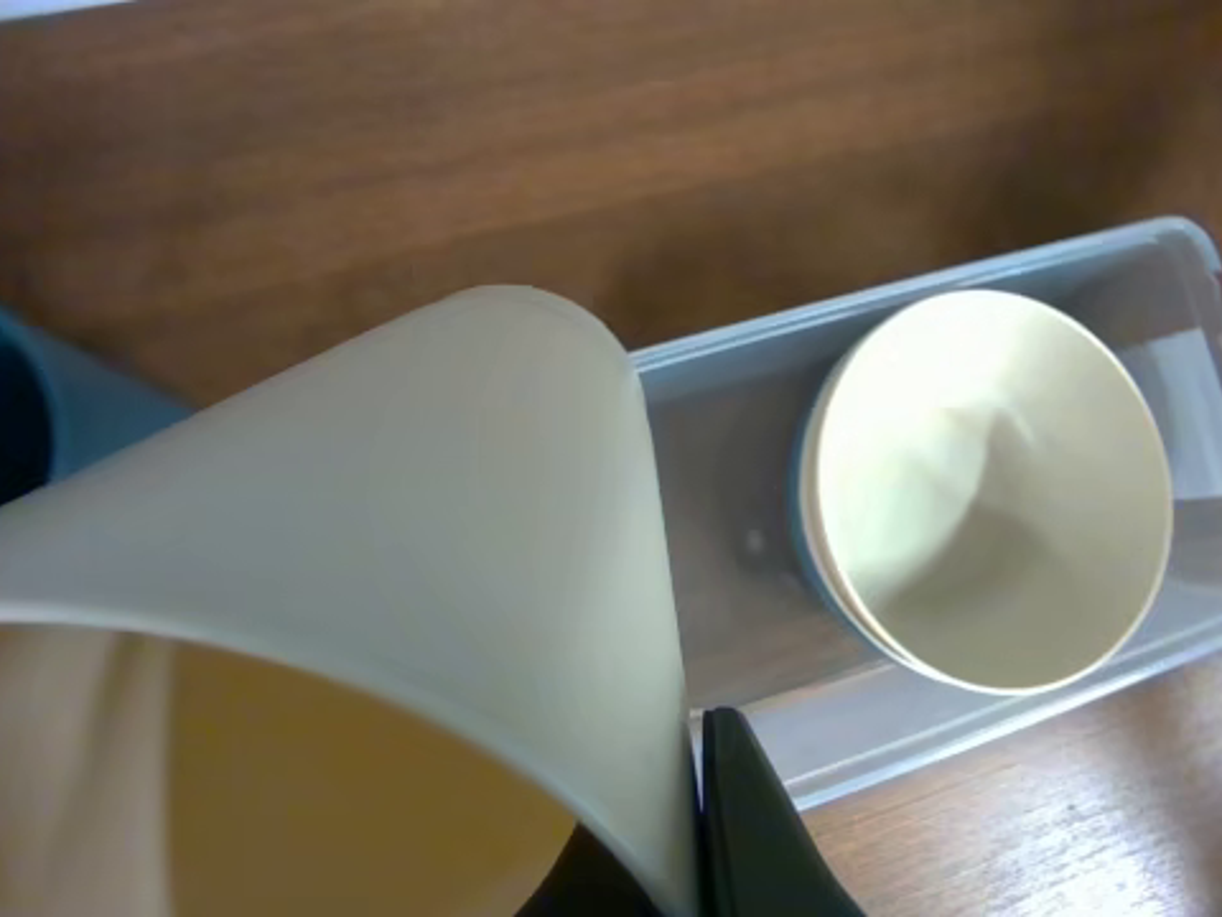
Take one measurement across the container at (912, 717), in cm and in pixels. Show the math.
Actual size: about 19.0 cm
Opposite edges: (909, 281), (1026, 724)
Size in the image = sqrt((1026 - 909)^2 + (724 - 281)^2) = 458 px
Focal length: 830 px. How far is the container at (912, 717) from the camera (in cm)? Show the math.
Distance = focal length * actual size / size in the image = 830 * 19.0 / 458 = 34.4 cm
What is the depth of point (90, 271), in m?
0.378
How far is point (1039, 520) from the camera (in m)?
0.405
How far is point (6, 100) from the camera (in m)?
0.379
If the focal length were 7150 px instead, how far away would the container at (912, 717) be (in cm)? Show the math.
Distance = focal length * actual size / size in the image = 7150 * 19.0 / 458 = 296.6 cm
